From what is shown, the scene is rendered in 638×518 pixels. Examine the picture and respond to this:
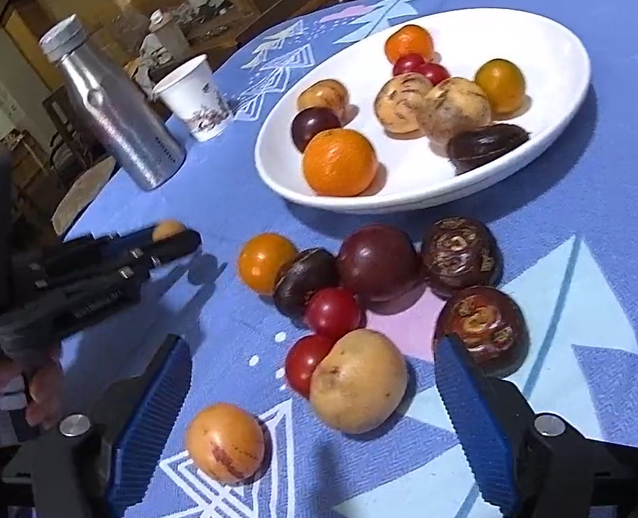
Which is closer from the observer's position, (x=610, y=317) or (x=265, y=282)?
(x=610, y=317)

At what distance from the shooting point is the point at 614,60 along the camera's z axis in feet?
0.814

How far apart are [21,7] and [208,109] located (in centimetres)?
406.1

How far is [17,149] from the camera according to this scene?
361.7 centimetres

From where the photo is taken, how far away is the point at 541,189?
217mm

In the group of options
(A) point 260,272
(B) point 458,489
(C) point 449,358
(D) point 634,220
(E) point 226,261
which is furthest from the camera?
(E) point 226,261

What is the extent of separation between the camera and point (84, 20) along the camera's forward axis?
4.921 ft

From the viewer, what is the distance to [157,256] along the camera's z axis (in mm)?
253

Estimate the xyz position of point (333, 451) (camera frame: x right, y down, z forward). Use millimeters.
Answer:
(7, 88, 182)

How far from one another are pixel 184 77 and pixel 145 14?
1.336m

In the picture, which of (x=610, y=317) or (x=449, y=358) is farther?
(x=610, y=317)

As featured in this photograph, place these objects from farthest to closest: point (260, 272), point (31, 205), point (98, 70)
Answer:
1. point (31, 205)
2. point (98, 70)
3. point (260, 272)

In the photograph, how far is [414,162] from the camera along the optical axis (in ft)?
0.880

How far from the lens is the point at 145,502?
20.0cm

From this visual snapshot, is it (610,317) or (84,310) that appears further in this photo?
(84,310)

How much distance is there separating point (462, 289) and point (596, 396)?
78mm

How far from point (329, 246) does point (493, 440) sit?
198 mm

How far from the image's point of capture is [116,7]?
138.4 cm

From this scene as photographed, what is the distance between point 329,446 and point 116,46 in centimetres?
197.0

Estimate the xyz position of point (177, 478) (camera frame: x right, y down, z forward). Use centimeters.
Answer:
(-7.7, 12.2, 20.5)

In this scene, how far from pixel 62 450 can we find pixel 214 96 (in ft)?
1.473

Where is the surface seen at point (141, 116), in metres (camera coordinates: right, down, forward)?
(-0.194, -0.153, 0.417)

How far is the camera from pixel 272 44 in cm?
60.0
